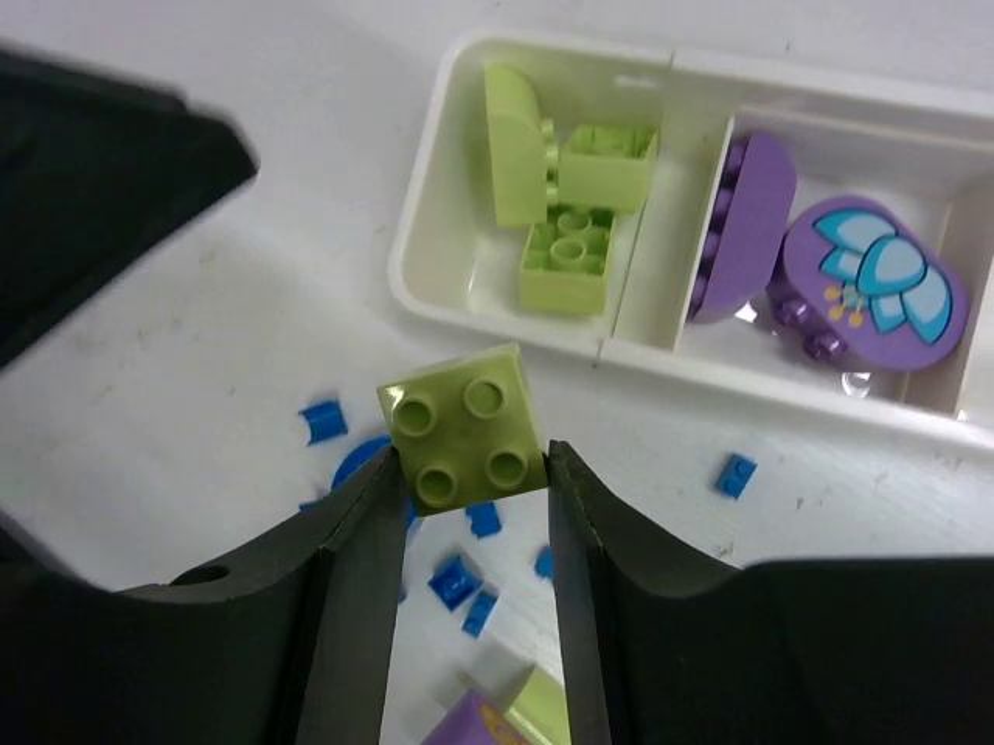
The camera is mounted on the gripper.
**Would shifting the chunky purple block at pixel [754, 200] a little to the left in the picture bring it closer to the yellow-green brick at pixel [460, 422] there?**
yes

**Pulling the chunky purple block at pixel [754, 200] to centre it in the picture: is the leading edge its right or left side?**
left

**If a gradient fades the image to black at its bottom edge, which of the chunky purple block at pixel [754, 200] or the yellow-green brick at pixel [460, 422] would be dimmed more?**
the yellow-green brick

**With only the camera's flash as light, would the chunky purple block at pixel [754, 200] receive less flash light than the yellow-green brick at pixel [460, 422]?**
yes

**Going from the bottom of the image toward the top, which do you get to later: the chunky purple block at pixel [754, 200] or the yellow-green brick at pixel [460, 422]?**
the chunky purple block

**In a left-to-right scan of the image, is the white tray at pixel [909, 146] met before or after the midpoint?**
after

